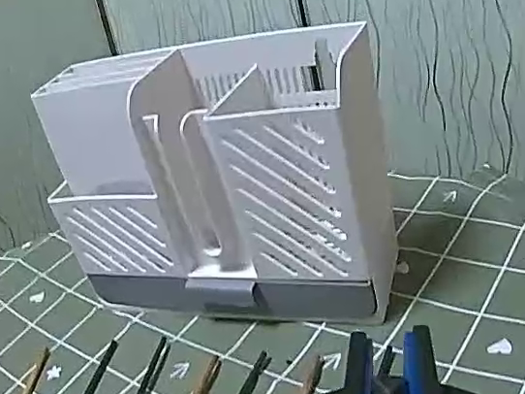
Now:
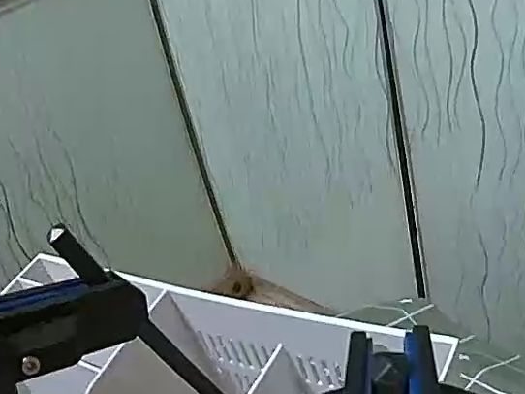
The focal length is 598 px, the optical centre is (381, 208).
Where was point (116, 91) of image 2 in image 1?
[66, 62]
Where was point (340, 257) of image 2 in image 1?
hidden
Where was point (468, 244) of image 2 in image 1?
hidden
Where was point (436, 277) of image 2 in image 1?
hidden
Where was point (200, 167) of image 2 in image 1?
hidden
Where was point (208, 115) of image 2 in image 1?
hidden
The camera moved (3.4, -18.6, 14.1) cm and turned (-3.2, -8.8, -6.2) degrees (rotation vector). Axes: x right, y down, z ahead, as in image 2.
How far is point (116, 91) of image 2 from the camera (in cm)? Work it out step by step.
Same point in image 1: (66, 62)
Lens distortion: too large to triangulate
Estimated depth ≈ 86.5 cm
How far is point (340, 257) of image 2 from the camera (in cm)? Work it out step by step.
Same point in image 1: hidden, so can't triangulate
Estimated depth ≈ 92.6 cm
